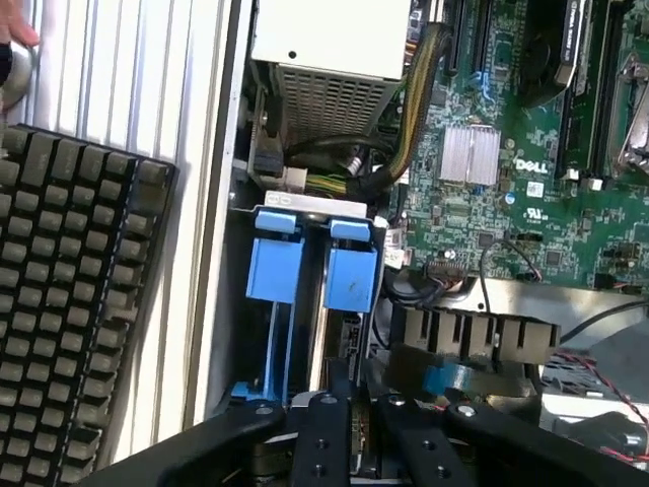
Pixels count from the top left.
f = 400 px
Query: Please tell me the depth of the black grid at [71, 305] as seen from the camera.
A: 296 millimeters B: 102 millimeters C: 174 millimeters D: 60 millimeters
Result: A: 296 millimeters
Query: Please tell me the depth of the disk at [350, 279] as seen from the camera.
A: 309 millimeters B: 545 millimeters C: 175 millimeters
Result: C: 175 millimeters
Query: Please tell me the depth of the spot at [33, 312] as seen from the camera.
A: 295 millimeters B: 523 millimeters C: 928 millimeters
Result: A: 295 millimeters
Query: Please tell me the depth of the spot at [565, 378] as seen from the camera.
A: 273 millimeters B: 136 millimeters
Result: A: 273 millimeters
